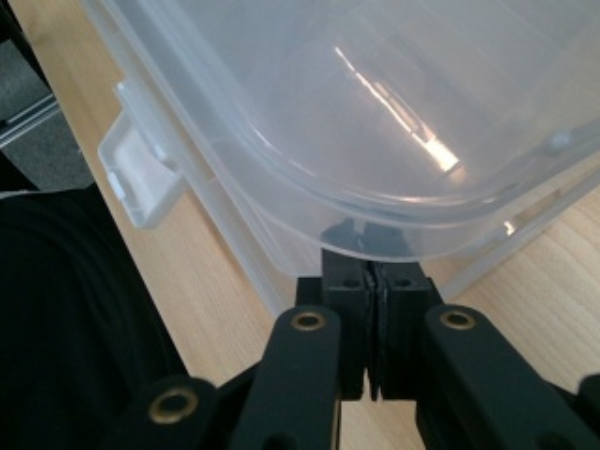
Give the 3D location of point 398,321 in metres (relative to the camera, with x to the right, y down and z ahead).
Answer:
(0.019, 0.019, 0.077)

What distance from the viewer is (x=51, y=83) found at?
0.394 m

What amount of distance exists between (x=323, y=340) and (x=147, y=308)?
0.260 meters

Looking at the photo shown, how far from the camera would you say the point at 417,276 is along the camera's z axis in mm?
82

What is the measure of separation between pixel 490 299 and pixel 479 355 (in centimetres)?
19.7

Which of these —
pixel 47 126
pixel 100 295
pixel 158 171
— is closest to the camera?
pixel 158 171

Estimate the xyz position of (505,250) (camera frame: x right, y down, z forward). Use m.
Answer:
(0.126, 0.016, 0.242)

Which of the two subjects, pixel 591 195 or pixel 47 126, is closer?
pixel 591 195

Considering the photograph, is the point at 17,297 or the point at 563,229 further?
the point at 17,297

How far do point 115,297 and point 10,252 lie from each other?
0.078 meters

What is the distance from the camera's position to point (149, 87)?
0.703 feet

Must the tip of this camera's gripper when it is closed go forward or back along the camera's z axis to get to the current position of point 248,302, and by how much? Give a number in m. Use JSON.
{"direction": "forward", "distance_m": 0.157}

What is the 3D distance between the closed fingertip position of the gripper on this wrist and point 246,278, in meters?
0.173

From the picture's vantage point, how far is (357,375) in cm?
7.8

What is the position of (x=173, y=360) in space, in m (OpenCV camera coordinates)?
(-0.086, 0.093, 0.284)

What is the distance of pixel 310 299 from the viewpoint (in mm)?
88

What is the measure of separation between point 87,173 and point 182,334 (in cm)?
109.7

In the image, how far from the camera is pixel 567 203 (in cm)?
24.3

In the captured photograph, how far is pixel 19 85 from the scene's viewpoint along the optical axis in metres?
1.426

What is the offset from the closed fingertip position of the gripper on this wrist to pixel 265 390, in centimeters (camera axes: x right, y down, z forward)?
(-2.1, 1.6, -5.7)

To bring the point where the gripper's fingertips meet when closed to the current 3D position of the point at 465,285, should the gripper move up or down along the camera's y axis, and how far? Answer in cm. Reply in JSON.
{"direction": "down", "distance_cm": 3.0}

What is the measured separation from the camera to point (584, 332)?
216 mm

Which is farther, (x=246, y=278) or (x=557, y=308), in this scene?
(x=246, y=278)

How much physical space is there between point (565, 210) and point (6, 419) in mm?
338

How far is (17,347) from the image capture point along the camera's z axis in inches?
9.81

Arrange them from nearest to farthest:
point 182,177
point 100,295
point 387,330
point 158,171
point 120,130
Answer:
point 387,330 → point 182,177 → point 158,171 → point 120,130 → point 100,295

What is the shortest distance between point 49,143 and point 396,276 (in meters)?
1.459
